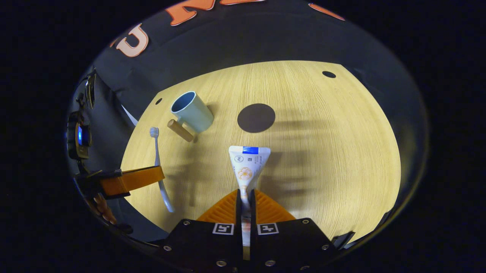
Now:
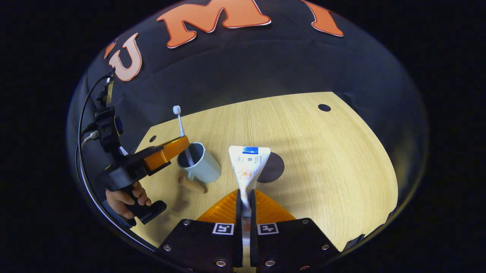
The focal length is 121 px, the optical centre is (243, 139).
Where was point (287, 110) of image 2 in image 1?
[288, 71]
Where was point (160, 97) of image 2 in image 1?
[163, 64]
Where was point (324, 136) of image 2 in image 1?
[325, 97]
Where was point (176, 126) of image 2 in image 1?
[180, 88]
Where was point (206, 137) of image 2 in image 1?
[206, 93]
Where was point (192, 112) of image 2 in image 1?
[197, 75]
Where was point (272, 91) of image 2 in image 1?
[275, 54]
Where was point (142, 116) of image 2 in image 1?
[150, 83]
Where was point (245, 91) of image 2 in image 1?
[247, 54]
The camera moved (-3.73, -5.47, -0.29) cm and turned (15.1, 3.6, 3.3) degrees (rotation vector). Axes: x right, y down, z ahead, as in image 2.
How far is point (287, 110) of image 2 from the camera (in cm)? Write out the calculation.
Same point in image 1: (288, 71)
Lens distortion: too large to triangulate
Depth by eye ≈ 40.5 cm
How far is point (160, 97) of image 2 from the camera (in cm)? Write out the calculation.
Same point in image 1: (163, 64)
Lens distortion: too large to triangulate
Depth by eye ≈ 46.7 cm
